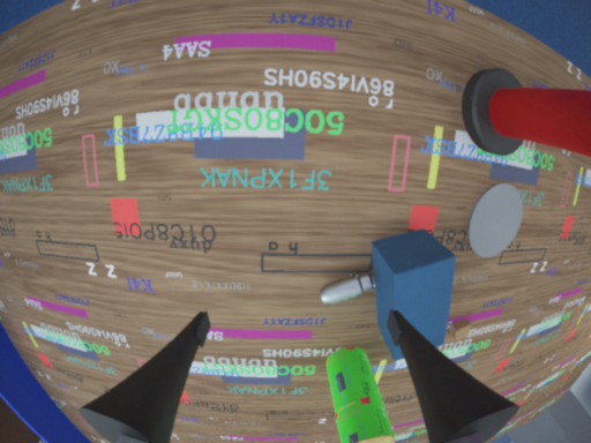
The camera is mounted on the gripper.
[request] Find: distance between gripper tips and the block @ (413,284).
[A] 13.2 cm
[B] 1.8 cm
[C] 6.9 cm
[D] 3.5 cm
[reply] A
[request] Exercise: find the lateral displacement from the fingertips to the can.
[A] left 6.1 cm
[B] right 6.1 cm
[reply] B
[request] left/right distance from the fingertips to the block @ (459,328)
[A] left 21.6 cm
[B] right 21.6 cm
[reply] B
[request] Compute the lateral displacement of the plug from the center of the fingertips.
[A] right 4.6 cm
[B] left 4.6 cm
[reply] A
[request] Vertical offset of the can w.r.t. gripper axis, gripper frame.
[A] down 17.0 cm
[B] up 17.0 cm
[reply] A
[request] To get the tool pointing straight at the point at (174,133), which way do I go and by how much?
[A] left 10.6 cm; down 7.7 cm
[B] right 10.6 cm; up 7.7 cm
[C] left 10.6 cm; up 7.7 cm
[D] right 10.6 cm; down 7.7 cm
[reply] C
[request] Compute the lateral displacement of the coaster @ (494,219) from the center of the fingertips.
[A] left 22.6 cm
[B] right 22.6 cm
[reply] B
